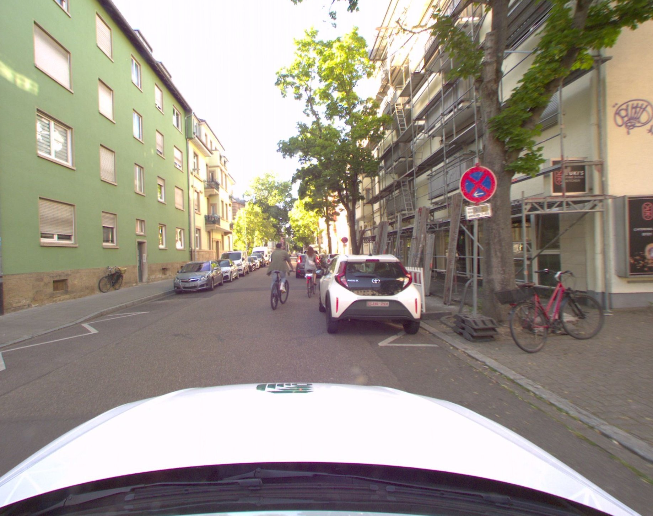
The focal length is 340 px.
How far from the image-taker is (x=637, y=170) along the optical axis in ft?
26.5

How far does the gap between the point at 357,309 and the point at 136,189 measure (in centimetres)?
1712

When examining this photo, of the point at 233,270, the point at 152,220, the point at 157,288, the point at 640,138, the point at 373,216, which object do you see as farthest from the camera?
the point at 373,216

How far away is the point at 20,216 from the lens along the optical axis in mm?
9385

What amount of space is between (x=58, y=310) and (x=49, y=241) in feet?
9.31

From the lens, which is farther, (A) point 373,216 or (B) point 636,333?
(A) point 373,216

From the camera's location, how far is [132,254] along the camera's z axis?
659 inches

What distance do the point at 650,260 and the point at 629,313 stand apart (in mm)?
1288

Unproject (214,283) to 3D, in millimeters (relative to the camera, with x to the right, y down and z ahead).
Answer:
(-5486, 1202, 15887)

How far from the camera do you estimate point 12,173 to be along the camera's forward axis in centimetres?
916

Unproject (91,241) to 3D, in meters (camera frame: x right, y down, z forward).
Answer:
(-9.84, -0.67, 13.10)

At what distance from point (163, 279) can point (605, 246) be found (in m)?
20.5

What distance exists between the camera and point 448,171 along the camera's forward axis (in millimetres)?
13404

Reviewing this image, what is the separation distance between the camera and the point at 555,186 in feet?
26.8

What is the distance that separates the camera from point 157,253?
2001 cm

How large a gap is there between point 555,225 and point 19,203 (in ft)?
49.9

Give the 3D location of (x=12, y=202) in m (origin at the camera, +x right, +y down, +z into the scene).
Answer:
(-9.51, -1.64, 9.12)

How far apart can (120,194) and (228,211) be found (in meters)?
22.8

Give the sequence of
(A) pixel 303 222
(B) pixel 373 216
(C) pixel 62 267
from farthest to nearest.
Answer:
(A) pixel 303 222 > (B) pixel 373 216 > (C) pixel 62 267

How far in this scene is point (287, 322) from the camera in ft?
25.2

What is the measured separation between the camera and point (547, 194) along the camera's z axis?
27.2 feet

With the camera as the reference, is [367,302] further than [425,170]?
No

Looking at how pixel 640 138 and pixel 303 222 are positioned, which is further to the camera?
pixel 303 222
